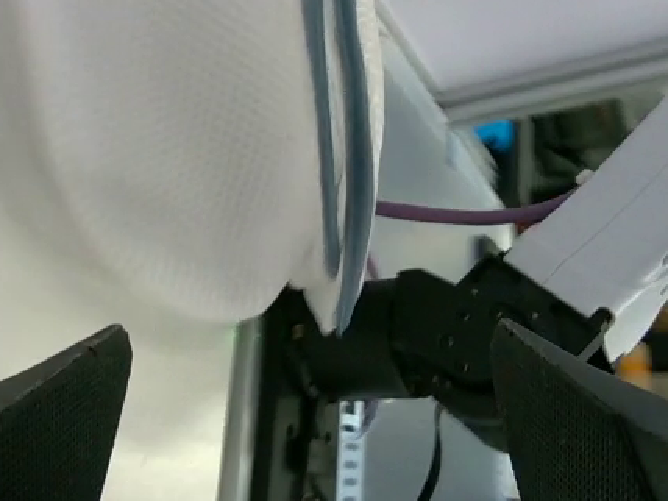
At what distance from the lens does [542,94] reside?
606 mm

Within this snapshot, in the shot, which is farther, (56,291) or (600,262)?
(600,262)

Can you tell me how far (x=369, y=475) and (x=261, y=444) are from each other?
0.408 ft

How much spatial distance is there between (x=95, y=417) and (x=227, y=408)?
0.160m

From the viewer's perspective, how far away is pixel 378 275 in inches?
17.15

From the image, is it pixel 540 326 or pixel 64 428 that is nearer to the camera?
pixel 64 428

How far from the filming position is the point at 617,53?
0.560 m

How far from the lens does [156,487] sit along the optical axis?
236 millimetres

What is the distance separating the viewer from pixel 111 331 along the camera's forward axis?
0.138m

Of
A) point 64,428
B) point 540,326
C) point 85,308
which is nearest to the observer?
point 64,428

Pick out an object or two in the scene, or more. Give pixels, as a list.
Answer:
- laundry bag (163, 117)

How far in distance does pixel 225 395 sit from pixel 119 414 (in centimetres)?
14.3

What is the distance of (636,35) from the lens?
0.536 m

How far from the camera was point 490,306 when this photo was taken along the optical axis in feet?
0.895

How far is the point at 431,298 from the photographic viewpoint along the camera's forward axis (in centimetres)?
28.6

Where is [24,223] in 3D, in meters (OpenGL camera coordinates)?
(-0.103, 0.009, -0.199)

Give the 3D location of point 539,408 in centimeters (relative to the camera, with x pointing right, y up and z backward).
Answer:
(3.9, -3.0, -11.8)

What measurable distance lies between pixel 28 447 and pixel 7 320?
10.9cm
